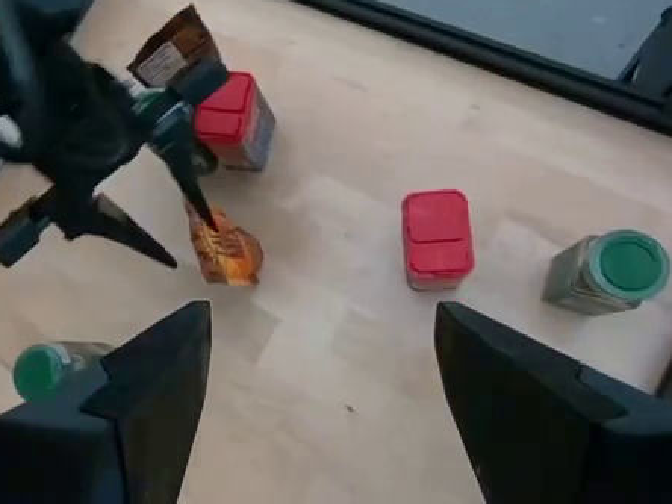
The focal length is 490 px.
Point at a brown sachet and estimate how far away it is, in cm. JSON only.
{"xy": [180, 43], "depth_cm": 43.0}
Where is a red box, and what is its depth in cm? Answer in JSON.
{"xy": [436, 229], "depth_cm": 35.9}
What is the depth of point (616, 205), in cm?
40.6
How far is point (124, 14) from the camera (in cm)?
58.3
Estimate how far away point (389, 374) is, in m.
0.421
